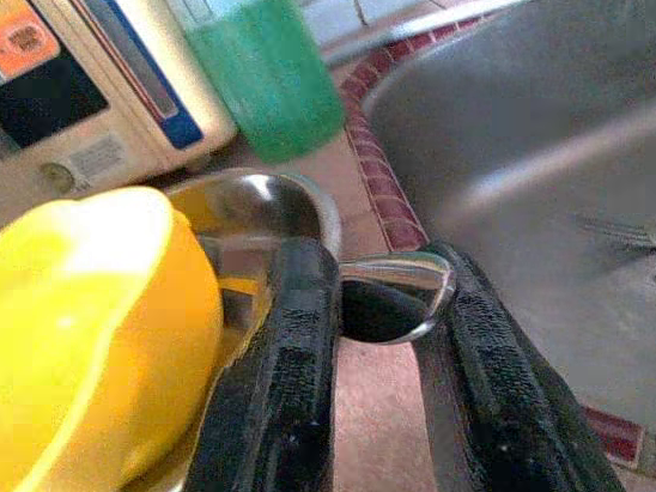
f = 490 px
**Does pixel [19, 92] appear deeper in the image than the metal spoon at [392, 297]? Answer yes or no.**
Yes

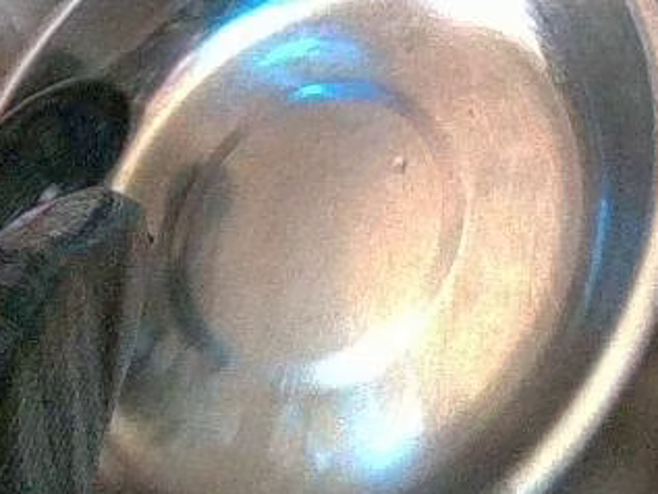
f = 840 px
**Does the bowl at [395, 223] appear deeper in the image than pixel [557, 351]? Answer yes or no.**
Yes

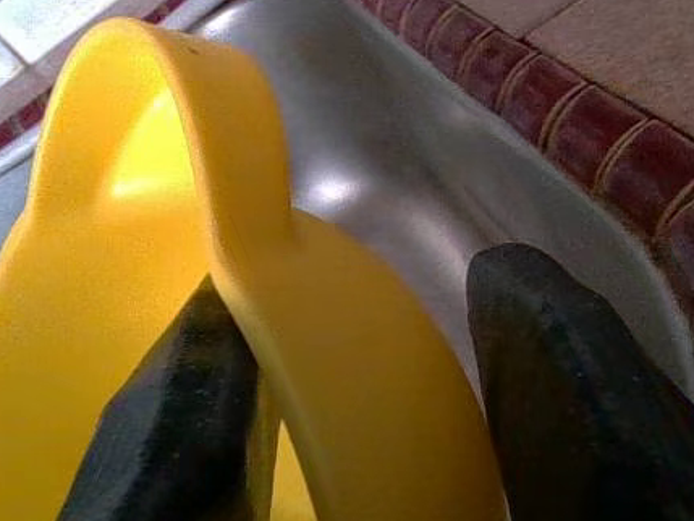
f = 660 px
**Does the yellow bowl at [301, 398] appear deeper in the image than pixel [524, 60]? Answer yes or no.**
No

